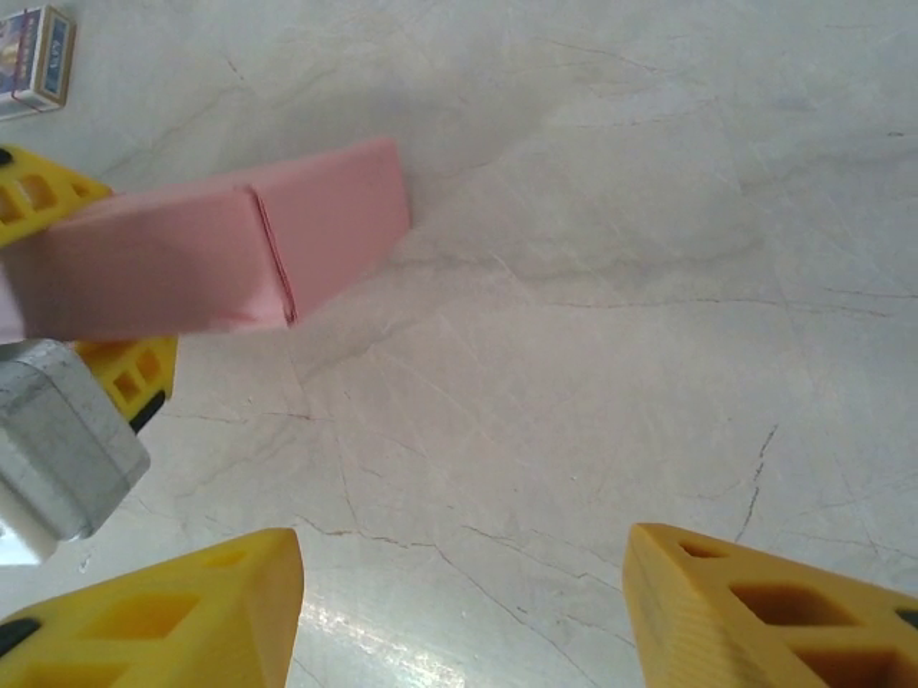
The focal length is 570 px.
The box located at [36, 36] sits 13.6 in from the camera.
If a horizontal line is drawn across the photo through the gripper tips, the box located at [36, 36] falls above it.
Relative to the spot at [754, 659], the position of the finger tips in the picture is higher.
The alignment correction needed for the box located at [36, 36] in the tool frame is 10.2 in left and 3.6 in up.
